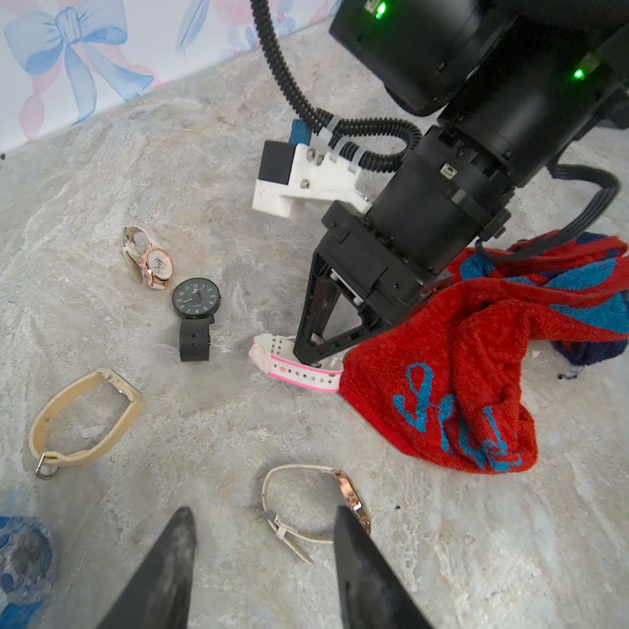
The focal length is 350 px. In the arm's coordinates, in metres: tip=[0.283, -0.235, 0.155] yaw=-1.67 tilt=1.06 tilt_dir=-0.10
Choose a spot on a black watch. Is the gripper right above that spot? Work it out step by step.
Black watch: at (196, 293)
Where the gripper would land: (265, 548)
Error right in the picture ≈ -0.058 m
Error up in the picture ≈ 0.170 m
Picture right, in the arm's axes = (cos(yaw), sin(yaw)) = (cos(-1.67), sin(-1.67)) = (-0.099, -0.995)
Picture up, in the arm's axes = (-sin(yaw), cos(yaw)) = (0.995, -0.099)
Move = error right × picture right + error up × picture up = -0.058 × (-0.099, -0.995) + 0.170 × (0.995, -0.099) = (0.175, 0.041) m
Goal = tip + move = (0.283, -0.235) + (0.175, 0.041) = (0.458, -0.194) m
Distance to move = √(0.175² + 0.041²) = 0.180 m
Lined up (within 0.02 m)? 0.180 ≥ 0.02, so no
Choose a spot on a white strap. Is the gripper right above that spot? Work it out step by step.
White strap: at (270, 355)
Where the gripper would land: (265, 548)
Error right in the picture ≈ 0.003 m
Error up in the picture ≈ 0.114 m
Picture right, in the arm's axes = (cos(yaw), sin(yaw)) = (cos(-1.67), sin(-1.67)) = (-0.099, -0.995)
Picture up, in the arm's axes = (-sin(yaw), cos(yaw)) = (0.995, -0.099)
Move = error right × picture right + error up × picture up = 0.003 × (-0.099, -0.995) + 0.114 × (0.995, -0.099) = (0.113, -0.014) m
Goal = tip + move = (0.283, -0.235) + (0.113, -0.014) = (0.396, -0.249) m
Distance to move = √(0.113² + (-0.014)²) = 0.114 m
Lined up (within 0.02 m)? 0.114 ≥ 0.02, so no
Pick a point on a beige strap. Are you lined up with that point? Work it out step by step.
Beige strap: at (71, 394)
Where the gripper would land: (265, 548)
Error right in the picture ≈ -0.138 m
Error up in the picture ≈ 0.087 m
Picture right, in the arm's axes = (cos(yaw), sin(yaw)) = (cos(-1.67), sin(-1.67)) = (-0.099, -0.995)
Picture up, in the arm's axes = (-sin(yaw), cos(yaw)) = (0.995, -0.099)
Move = error right × picture right + error up × picture up = -0.138 × (-0.099, -0.995) + 0.087 × (0.995, -0.099) = (0.100, 0.129) m
Goal = tip + move = (0.283, -0.235) + (0.100, 0.129) = (0.383, -0.106) m
Distance to move = √(0.100² + 0.129²) = 0.163 m
Lined up (within 0.02 m)? 0.163 ≥ 0.02, so no
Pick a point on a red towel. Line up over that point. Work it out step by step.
Red towel: at (431, 381)
Where the gripper would land: (265, 548)
Error right in the picture ≈ 0.123 m
Error up in the picture ≈ 0.099 m
Picture right, in the arm's axes = (cos(yaw), sin(yaw)) = (cos(-1.67), sin(-1.67)) = (-0.099, -0.995)
Picture up, in the arm's axes = (-sin(yaw), cos(yaw)) = (0.995, -0.099)
Move = error right × picture right + error up × picture up = 0.123 × (-0.099, -0.995) + 0.099 × (0.995, -0.099) = (0.086, -0.132) m
Goal = tip + move = (0.283, -0.235) + (0.086, -0.132) = (0.369, -0.367) m
Distance to move = √(0.086² + (-0.132)²) = 0.158 m
Lined up already (within 0.02 m)? 0.158 ≥ 0.02, so no
